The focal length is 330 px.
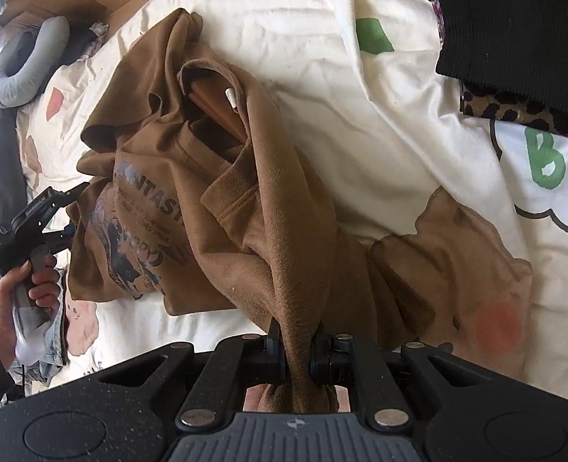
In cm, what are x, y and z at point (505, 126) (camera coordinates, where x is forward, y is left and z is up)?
(19.0, -15.6, 7.7)

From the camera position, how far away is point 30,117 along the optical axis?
64.4 cm

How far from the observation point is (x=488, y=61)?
17.2cm

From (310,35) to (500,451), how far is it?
0.350 meters

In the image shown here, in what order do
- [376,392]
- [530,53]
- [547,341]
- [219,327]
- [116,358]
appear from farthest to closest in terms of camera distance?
[116,358] → [219,327] → [547,341] → [530,53] → [376,392]

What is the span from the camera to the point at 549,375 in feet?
0.556

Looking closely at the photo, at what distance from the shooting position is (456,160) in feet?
0.675

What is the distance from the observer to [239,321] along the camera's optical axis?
0.318m

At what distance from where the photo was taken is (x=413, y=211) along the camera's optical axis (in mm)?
234

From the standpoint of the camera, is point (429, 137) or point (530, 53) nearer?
point (530, 53)

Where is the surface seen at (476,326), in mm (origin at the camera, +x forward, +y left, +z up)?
(203, -139, -68)

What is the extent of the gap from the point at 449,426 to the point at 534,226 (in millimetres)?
207

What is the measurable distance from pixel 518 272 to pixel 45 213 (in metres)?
0.503

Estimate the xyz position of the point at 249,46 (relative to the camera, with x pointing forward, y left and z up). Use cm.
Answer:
(33.9, 4.2, 21.3)

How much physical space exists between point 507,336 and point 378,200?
0.472ft

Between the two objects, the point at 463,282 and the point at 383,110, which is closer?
the point at 463,282

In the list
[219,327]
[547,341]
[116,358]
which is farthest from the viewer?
[116,358]

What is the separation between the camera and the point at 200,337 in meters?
0.345

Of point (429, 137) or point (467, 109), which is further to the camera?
point (429, 137)

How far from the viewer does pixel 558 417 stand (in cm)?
4.1

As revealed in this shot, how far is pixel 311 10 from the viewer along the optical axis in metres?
0.298

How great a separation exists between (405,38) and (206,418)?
303 mm

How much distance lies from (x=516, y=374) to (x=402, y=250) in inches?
5.21
